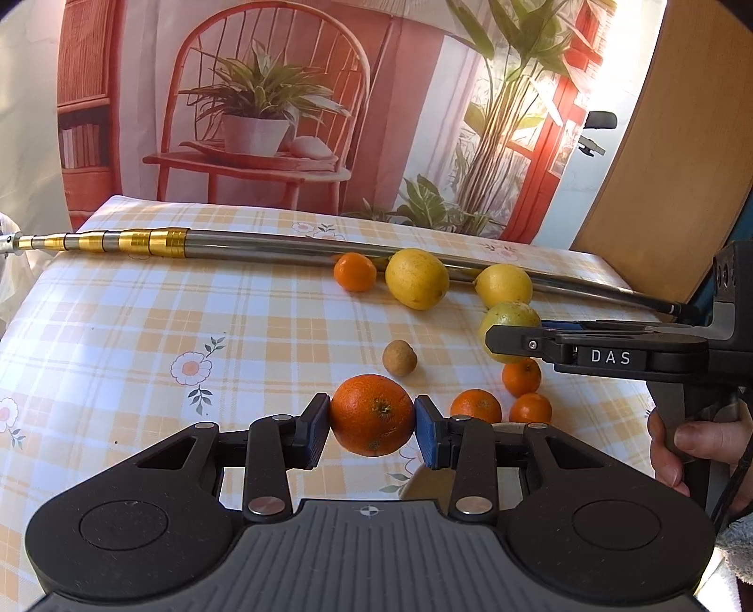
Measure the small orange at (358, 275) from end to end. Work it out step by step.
Actual size ≈ 4.0 cm
Edge pixels: (337, 261), (373, 285)
Size in pixels = √((373 - 337)² + (285 - 261)²) = 43 px
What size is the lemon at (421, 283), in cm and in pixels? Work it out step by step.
Actual size ≈ 6.0 cm
Edge pixels: (393, 255), (439, 301)
Size in pixels = √((439 - 393)² + (301 - 255)²) = 65 px
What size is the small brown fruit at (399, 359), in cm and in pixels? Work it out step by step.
Actual size ≈ 2.7 cm
Edge pixels: (388, 344), (409, 373)
Size in pixels = √((409 - 388)² + (373 - 344)²) = 36 px
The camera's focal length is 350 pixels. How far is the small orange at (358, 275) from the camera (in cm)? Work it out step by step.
Depth = focal length × actual size / size in pixels = 350 × 4.0 / 43 = 32.6 cm
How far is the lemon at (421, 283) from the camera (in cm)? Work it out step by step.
Depth = focal length × actual size / size in pixels = 350 × 6.0 / 65 = 32.3 cm
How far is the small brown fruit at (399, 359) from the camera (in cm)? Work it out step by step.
Depth = focal length × actual size / size in pixels = 350 × 2.7 / 36 = 26.3 cm
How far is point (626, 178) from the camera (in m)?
0.55
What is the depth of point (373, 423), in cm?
13.1
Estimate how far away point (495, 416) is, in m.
0.23
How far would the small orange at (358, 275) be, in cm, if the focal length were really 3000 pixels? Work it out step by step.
Depth = focal length × actual size / size in pixels = 3000 × 4.0 / 43 = 279.1 cm
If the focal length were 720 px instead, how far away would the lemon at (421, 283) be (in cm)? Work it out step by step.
Depth = focal length × actual size / size in pixels = 720 × 6.0 / 65 = 66.5 cm
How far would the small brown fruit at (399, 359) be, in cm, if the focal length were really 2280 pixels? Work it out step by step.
Depth = focal length × actual size / size in pixels = 2280 × 2.7 / 36 = 171.0 cm
